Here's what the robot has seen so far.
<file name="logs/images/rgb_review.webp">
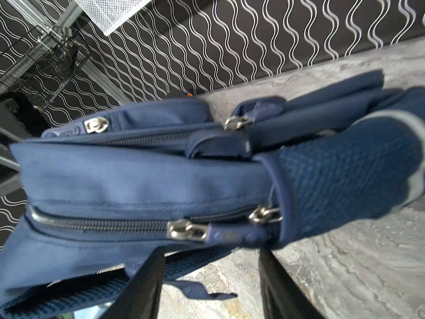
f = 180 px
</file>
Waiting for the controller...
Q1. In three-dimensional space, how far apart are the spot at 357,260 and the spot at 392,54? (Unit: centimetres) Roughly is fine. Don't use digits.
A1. thirty-nine centimetres

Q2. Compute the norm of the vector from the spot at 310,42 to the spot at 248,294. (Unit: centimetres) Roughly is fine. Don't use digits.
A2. fifty-five centimetres

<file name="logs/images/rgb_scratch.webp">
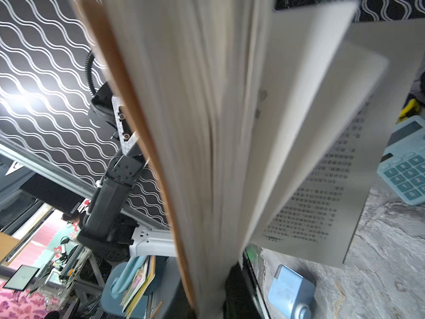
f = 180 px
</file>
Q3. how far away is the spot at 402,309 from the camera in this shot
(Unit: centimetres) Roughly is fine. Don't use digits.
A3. twenty-nine centimetres

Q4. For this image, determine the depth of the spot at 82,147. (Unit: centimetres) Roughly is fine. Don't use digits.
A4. sixty-six centimetres

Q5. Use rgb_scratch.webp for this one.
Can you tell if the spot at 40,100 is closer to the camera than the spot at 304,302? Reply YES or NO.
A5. NO

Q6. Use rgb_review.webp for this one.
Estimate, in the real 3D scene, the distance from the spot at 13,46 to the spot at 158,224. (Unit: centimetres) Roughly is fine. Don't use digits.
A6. ninety-two centimetres

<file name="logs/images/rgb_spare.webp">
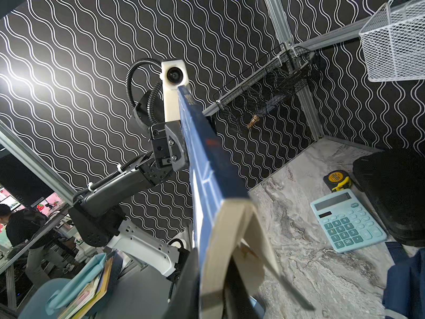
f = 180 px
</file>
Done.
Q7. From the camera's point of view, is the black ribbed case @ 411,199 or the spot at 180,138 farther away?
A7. the black ribbed case @ 411,199

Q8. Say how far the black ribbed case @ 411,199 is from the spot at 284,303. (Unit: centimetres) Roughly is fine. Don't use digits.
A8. thirty-eight centimetres

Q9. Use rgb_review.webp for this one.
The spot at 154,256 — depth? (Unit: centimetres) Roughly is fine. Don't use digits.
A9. eight centimetres

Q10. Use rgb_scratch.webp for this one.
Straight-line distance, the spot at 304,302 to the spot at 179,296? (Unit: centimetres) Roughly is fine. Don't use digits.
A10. forty-two centimetres

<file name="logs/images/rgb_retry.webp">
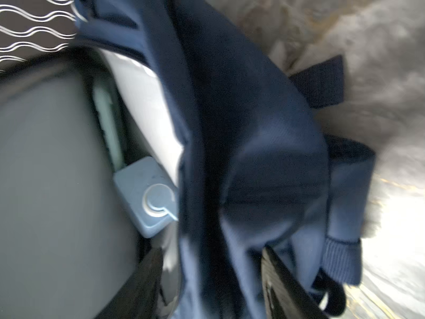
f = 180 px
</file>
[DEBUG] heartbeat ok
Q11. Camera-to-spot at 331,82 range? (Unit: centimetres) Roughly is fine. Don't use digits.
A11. ten centimetres

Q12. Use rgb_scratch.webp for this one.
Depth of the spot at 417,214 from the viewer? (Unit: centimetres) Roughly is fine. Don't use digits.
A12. thirty-three centimetres

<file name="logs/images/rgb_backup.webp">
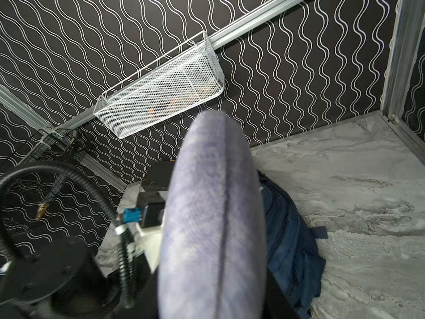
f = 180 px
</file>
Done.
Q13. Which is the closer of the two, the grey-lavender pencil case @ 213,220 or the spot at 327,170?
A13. the grey-lavender pencil case @ 213,220

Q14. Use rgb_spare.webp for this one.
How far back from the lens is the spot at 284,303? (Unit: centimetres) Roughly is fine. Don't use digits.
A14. forty-five centimetres

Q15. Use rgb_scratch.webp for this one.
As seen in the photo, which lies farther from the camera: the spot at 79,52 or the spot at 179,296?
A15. the spot at 79,52

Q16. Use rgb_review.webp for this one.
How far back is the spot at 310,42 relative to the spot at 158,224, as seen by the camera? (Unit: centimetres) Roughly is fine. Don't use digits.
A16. thirty-six centimetres

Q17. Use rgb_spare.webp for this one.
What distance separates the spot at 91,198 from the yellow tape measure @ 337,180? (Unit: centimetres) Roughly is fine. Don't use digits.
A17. seventy-one centimetres

